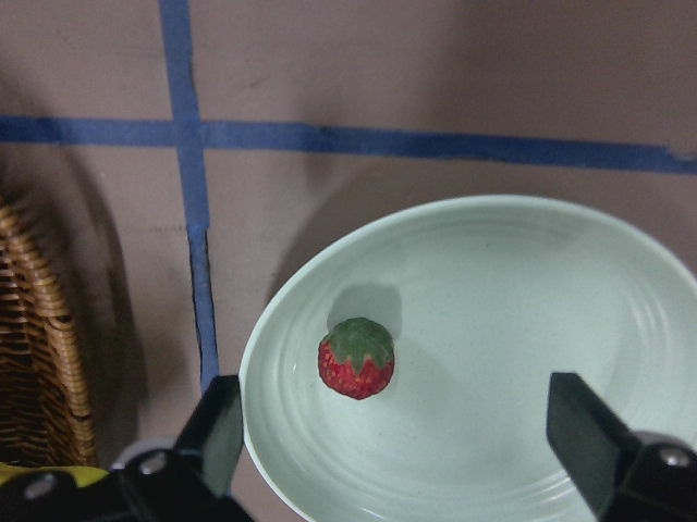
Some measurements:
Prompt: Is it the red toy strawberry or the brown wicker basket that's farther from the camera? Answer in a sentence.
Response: Between the red toy strawberry and the brown wicker basket, the greater distance from the camera belongs to the brown wicker basket.

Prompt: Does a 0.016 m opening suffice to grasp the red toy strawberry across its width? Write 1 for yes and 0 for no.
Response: 0

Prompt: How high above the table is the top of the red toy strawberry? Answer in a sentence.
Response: The top of the red toy strawberry is 0.032 m above the table.

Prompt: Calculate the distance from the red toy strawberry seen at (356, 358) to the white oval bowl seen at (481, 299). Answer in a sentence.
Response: The 3D distance between the red toy strawberry seen at (356, 358) and the white oval bowl seen at (481, 299) comes to 0.057 m.

